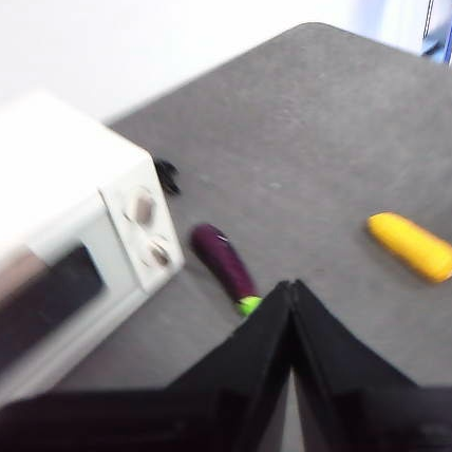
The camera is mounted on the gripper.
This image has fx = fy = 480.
Q: I want to know the distance between the gripper fingertips and the oven located at (39, 177).
A) 42 cm
B) 21 cm
C) 15 cm
D) 30 cm
A: A
